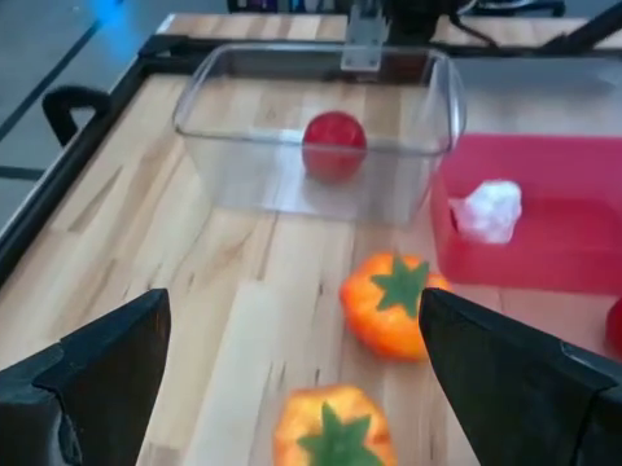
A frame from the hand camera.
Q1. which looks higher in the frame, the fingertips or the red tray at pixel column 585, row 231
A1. the red tray at pixel column 585, row 231

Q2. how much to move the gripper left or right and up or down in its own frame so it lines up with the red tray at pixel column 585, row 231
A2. right by 28.7 cm; down by 6.8 cm

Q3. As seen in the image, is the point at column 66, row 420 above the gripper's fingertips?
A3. no

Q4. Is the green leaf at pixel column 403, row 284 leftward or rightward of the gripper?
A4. right

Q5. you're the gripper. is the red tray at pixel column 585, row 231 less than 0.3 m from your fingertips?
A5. no

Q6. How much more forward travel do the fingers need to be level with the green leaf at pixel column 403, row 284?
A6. approximately 16.9 cm

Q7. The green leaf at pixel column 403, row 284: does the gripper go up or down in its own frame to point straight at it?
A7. down

